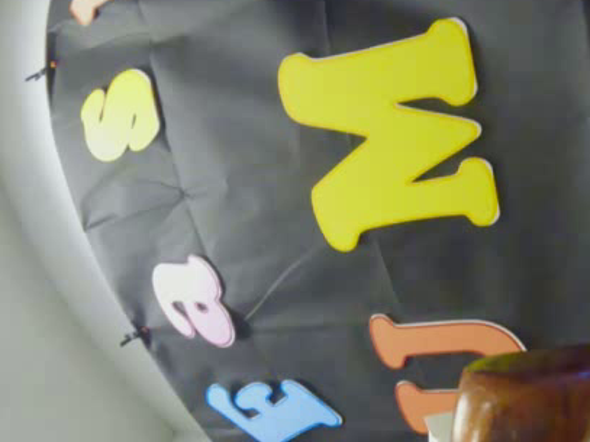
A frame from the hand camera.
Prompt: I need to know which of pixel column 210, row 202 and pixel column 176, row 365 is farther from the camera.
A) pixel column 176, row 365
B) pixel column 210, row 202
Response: A)

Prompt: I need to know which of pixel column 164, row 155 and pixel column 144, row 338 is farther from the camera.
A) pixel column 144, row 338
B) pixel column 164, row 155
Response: A)

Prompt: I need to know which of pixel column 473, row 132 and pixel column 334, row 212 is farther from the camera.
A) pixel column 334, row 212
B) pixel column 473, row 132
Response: A)

